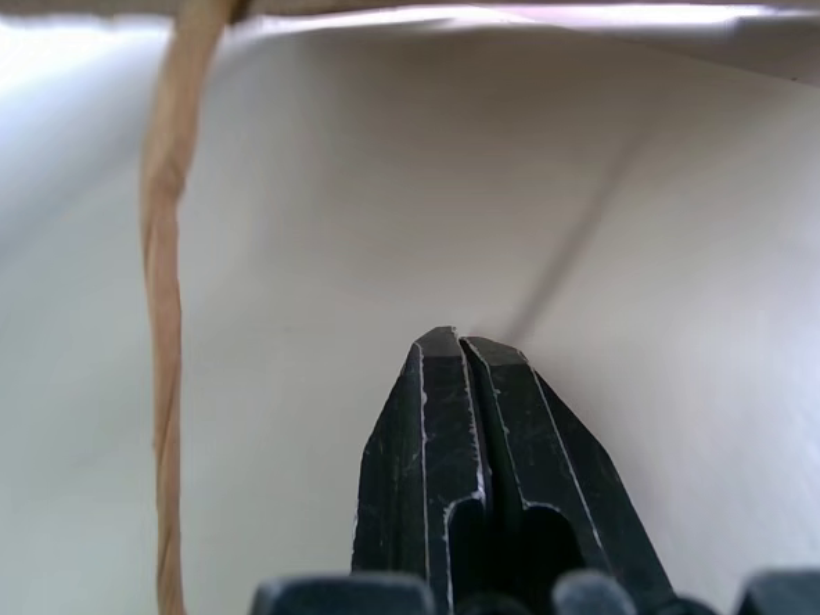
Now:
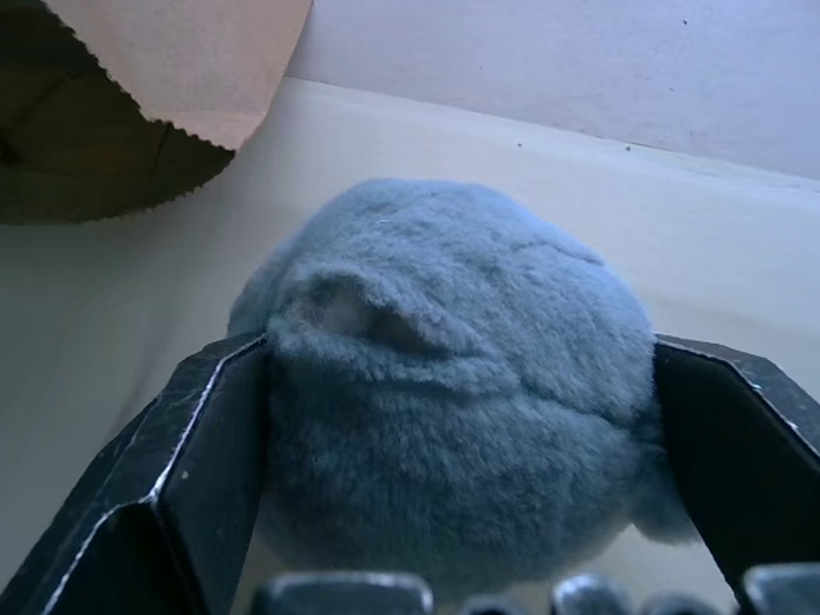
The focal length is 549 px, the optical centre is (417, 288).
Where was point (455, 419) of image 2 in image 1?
out of view
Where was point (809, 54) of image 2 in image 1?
out of view
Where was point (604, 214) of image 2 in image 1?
out of view
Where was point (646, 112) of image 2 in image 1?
out of view
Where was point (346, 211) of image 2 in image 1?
out of view
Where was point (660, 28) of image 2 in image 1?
out of view
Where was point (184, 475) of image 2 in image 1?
on the gripper
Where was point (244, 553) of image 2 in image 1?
on the gripper
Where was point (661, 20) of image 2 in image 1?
out of view
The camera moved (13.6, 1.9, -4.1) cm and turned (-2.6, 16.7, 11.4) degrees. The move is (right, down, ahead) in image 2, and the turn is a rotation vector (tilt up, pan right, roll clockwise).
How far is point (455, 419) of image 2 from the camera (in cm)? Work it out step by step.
Same point in image 1: out of view, so can't triangulate
Estimated depth ≈ 7.4 cm
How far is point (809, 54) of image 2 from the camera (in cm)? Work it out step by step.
Same point in image 1: out of view, so can't triangulate
Estimated depth ≈ 18.2 cm
